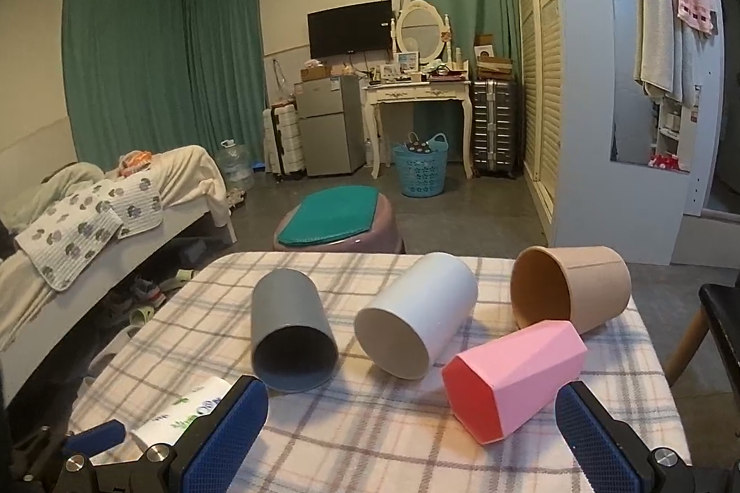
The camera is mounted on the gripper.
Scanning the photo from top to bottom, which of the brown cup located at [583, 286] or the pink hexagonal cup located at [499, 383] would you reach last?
the pink hexagonal cup
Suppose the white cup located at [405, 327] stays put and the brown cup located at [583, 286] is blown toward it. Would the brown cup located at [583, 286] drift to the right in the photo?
no
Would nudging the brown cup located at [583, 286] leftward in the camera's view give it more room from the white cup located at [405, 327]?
no
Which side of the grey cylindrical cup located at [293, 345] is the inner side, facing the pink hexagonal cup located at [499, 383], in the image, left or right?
right
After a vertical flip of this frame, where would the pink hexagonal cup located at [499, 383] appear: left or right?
right
